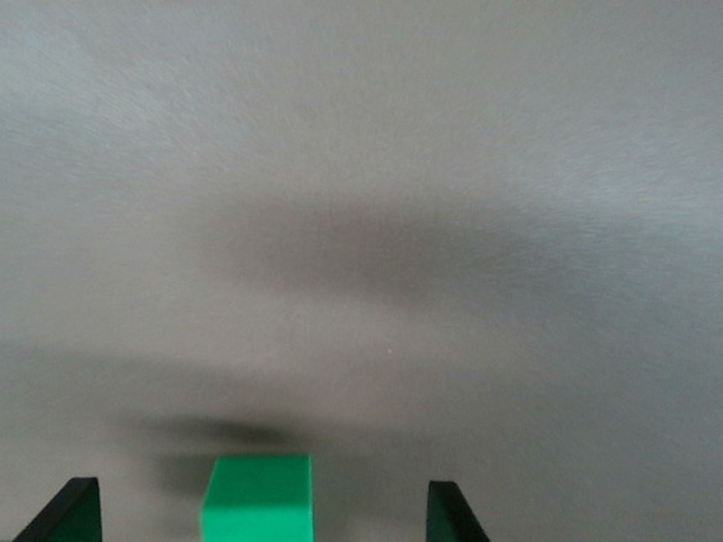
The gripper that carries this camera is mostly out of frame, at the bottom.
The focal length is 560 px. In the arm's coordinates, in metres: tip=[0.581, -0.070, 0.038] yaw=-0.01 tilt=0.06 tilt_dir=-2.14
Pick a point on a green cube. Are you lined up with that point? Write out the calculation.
Green cube: pixel (256, 518)
Going straight down, the gripper lands at: (265, 515)
Gap right in the image ≈ 0.000 m
Gap up in the image ≈ 0.008 m
Image right, in the arm's axes = (cos(yaw), sin(yaw)) = (cos(-0.01), sin(-0.01)) = (1.000, -0.010)
Image up, in the arm's axes = (-sin(yaw), cos(yaw)) = (0.010, 1.000)
Move = gap right × image right + gap up × image up = 0.000 × (1.000, -0.010) + 0.008 × (0.010, 1.000) = (0.000, 0.008) m
New position = tip + move = (0.581, -0.070) + (0.000, 0.008) = (0.581, -0.062) m
Length of the move = √(0.000² + 0.008²) = 0.008 m
Lined up (within 0.02 m)? 0.008 < 0.02, so yes
